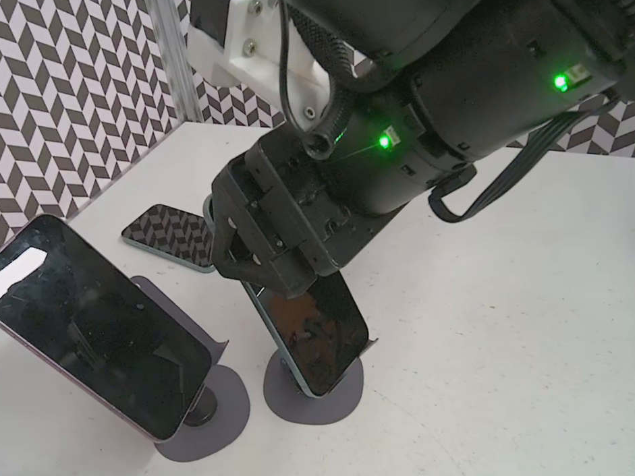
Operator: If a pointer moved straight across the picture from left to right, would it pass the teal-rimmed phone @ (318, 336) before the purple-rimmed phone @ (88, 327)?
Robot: no
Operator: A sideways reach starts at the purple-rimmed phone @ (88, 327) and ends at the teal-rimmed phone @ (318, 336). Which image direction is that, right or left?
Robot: right
